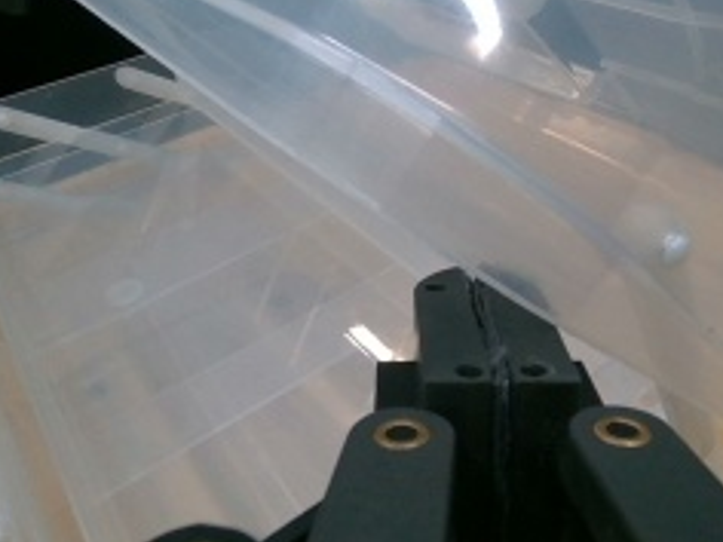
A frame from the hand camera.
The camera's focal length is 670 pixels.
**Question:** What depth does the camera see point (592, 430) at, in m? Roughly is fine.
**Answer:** Roughly 0.07 meters.

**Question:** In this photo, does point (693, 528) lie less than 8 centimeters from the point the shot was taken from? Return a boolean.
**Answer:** true

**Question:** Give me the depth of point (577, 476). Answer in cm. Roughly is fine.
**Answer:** Looks like 7 centimeters.

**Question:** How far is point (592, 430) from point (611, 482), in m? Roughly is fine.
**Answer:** My estimate is 0.01 meters.

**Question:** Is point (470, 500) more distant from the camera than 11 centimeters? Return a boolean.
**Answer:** false

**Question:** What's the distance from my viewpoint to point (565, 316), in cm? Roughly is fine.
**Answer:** Depth: 10 centimeters.

